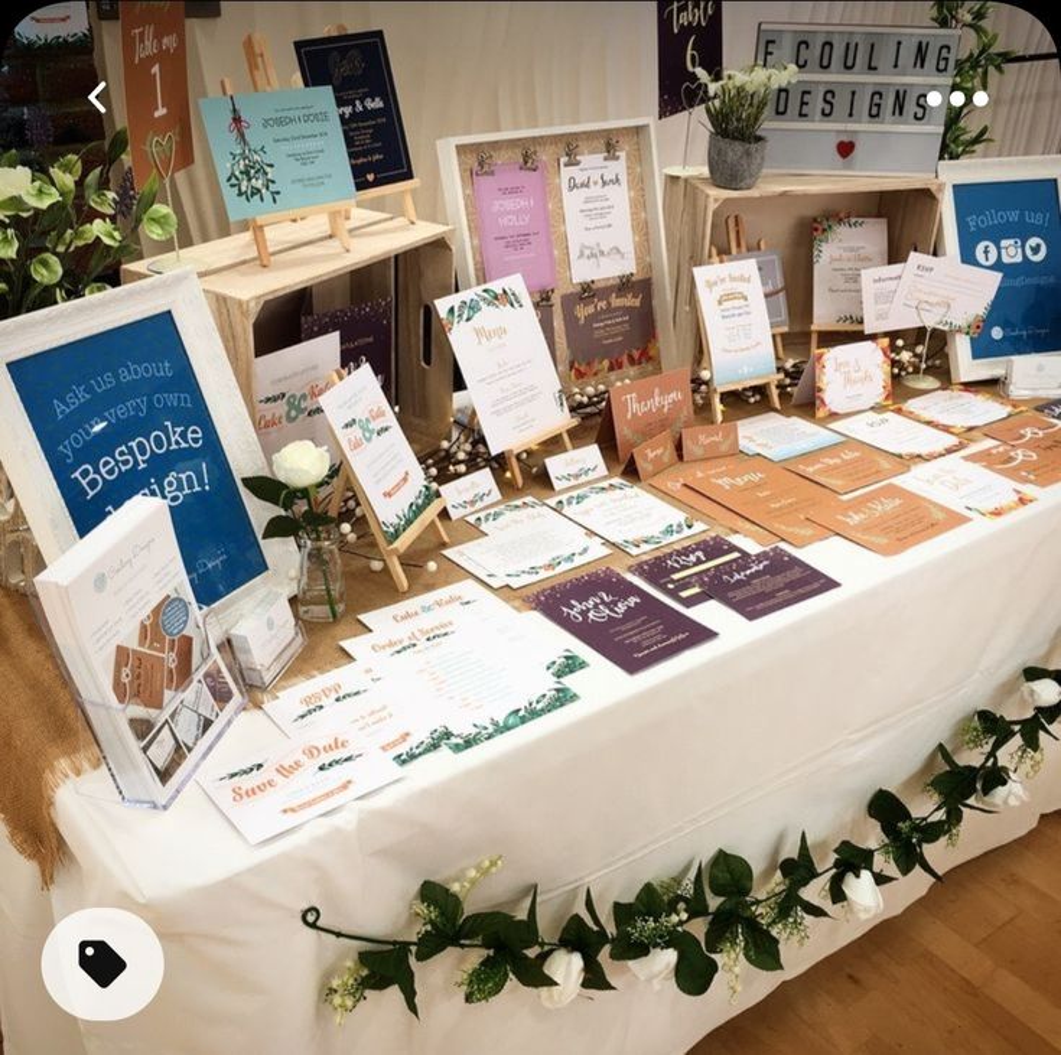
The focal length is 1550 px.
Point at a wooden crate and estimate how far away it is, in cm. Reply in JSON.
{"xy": [335, 285], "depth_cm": 200.3}
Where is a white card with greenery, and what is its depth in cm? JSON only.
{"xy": [504, 362], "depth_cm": 195.6}
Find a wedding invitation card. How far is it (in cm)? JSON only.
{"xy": [619, 619], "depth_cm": 171.4}
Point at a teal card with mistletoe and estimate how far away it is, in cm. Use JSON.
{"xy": [277, 150], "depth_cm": 177.4}
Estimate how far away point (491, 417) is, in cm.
194.3
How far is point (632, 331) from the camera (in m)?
2.187
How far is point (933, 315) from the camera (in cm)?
225.9
